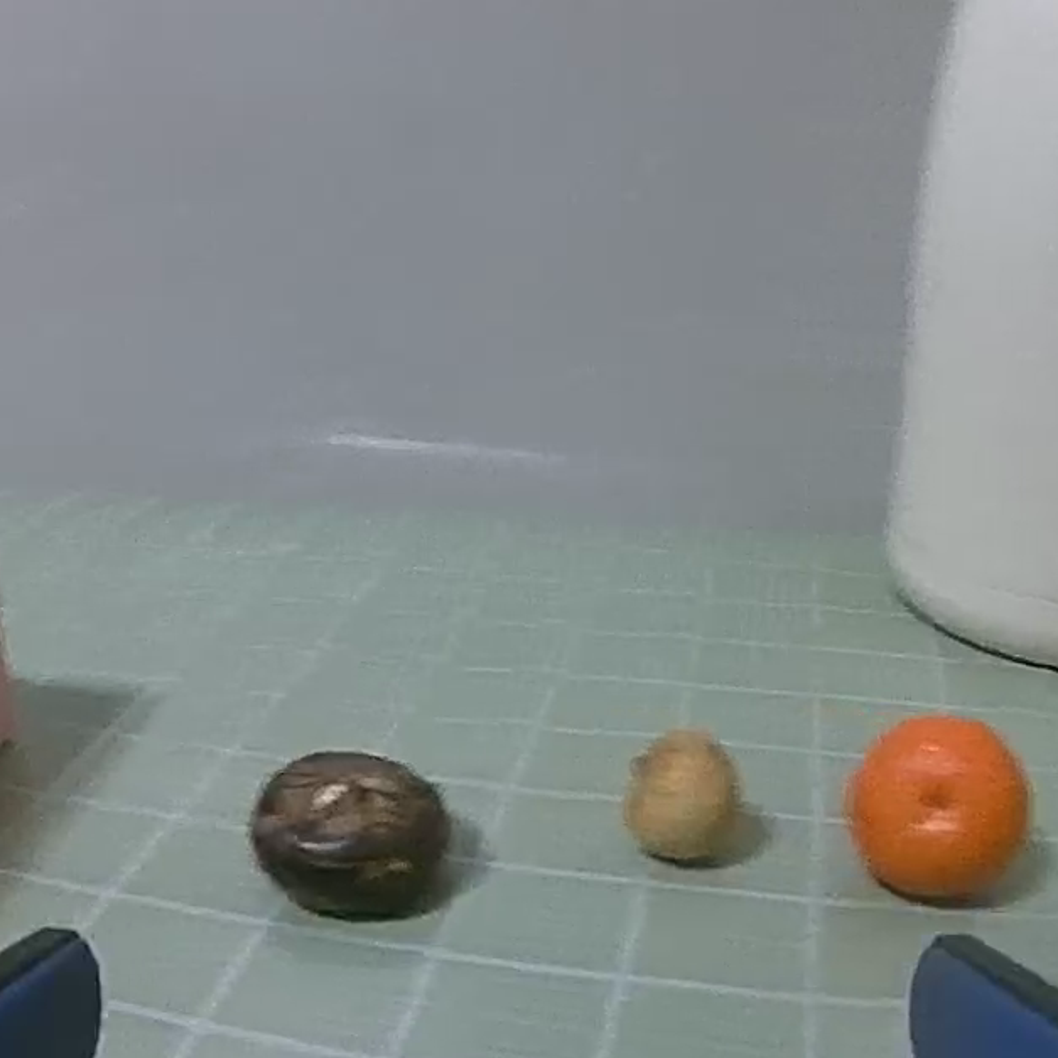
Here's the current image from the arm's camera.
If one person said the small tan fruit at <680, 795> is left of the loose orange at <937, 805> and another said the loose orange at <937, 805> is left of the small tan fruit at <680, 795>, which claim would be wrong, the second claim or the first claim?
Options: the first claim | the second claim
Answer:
the second claim
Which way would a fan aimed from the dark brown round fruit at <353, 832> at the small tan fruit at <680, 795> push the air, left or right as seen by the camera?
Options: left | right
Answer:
right
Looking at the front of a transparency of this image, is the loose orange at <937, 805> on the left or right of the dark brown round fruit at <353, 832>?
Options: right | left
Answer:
right
